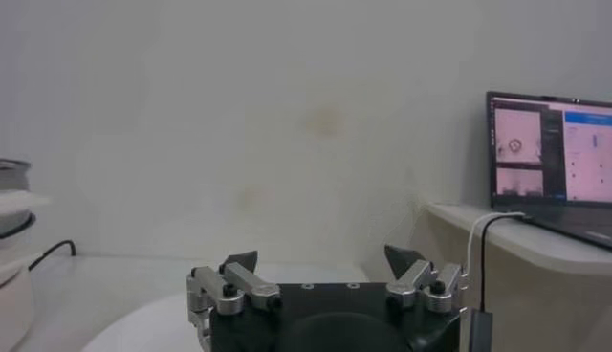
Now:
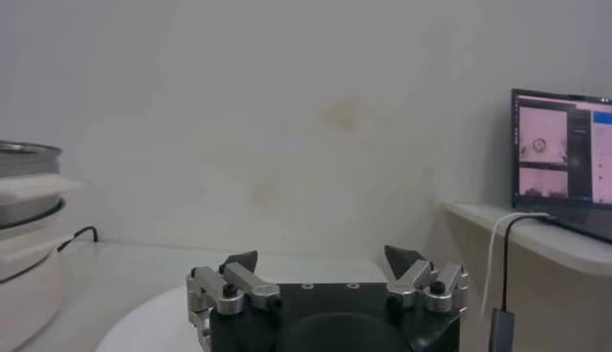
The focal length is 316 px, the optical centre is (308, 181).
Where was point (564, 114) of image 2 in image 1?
[538, 114]
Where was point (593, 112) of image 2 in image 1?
[565, 112]
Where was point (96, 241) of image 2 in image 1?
[73, 255]
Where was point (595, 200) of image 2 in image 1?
[569, 197]
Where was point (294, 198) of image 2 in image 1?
[276, 205]
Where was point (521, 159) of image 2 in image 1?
[498, 159]
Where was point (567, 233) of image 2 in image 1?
[541, 232]
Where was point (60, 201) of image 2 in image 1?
[30, 216]
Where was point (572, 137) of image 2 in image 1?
[546, 137]
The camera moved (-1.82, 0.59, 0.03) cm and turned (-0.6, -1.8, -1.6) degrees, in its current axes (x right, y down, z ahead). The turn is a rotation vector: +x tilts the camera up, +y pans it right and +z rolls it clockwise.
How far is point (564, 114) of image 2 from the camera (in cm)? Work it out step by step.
In image 1: (538, 114)
Lens distortion: small
With the camera's turn undone = (538, 114) rotated by (0.6, 1.8, 1.6) degrees = (556, 116)
Disparity in x = 556 − 564 = -8 px, too small to triangulate
Estimated depth ≈ 67.6 cm
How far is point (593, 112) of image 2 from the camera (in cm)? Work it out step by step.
In image 1: (565, 112)
Lens distortion: small
With the camera's turn undone = (565, 112) rotated by (0.6, 1.8, 1.6) degrees = (584, 114)
Disparity in x = 584 − 593 = -9 px, too small to triangulate
Estimated depth ≈ 68.4 cm
